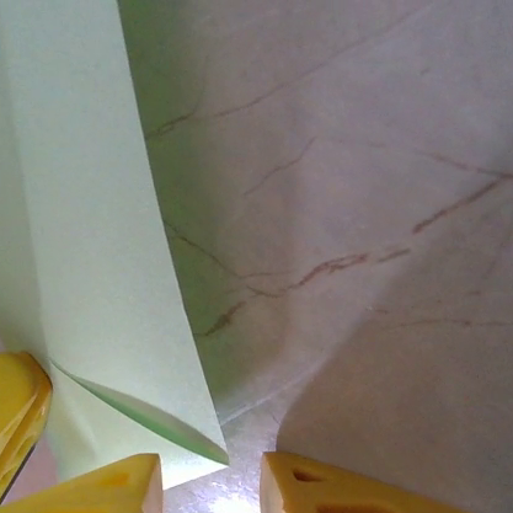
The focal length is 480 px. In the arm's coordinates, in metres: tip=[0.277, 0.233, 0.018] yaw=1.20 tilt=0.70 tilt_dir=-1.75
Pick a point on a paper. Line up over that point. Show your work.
Paper: at (99, 284)
Spot straight below the gripper: (235, 452)
Offset right in the image ≈ -0.035 m
Offset up in the image ≈ 0.028 m
Image right, in the arm's axes = (cos(yaw), sin(yaw)) = (cos(1.20), sin(1.20)) = (0.362, 0.932)
Image up, in the arm's axes = (-sin(yaw), cos(yaw)) = (-0.932, 0.362)
Move = offset right × image right + offset up × image up = -0.035 × (0.362, 0.932) + 0.028 × (-0.932, 0.362) = (-0.039, -0.022) m
Goal = tip + move = (0.277, 0.233) + (-0.039, -0.022) = (0.238, 0.211) m
Distance to move = √((-0.039)² + (-0.022)²) = 0.045 m
Lined up before the move (within 0.02 m)? 0.045 ≥ 0.02, so no
